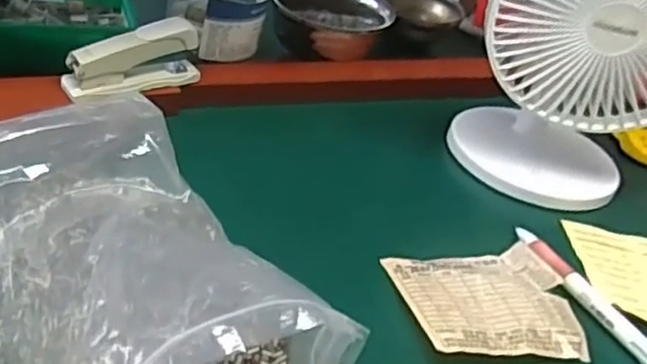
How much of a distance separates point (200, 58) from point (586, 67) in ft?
1.030

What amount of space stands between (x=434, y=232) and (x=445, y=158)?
6.8cm

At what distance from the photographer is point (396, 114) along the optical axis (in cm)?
66.7

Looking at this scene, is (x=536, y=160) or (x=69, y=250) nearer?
(x=69, y=250)

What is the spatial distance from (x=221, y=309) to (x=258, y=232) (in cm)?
29.6

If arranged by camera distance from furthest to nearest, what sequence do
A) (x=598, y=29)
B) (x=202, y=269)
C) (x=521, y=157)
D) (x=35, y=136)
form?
1. (x=521, y=157)
2. (x=598, y=29)
3. (x=35, y=136)
4. (x=202, y=269)

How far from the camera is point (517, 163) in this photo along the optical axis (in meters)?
0.633

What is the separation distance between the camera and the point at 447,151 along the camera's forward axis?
0.647m

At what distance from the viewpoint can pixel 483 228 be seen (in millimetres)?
615

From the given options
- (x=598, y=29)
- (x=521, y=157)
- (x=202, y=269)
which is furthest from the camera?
(x=521, y=157)

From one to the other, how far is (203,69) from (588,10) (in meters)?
0.308

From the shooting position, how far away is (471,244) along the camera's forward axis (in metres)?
0.613

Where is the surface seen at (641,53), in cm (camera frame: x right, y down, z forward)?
(23.1, -10.1, 56.9)

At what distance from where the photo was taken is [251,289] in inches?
14.08

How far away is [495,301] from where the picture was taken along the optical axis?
1.589 ft

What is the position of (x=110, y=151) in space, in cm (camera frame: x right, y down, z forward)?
(-14.9, -2.0, 45.3)

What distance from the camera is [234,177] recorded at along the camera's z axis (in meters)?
0.641

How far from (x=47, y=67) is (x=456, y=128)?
377 millimetres

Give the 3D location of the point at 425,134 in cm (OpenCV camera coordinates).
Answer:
(8.7, -4.6, 65.8)

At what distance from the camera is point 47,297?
1.203 ft

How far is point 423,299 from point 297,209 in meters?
0.197

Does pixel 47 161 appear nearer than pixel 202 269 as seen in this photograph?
No
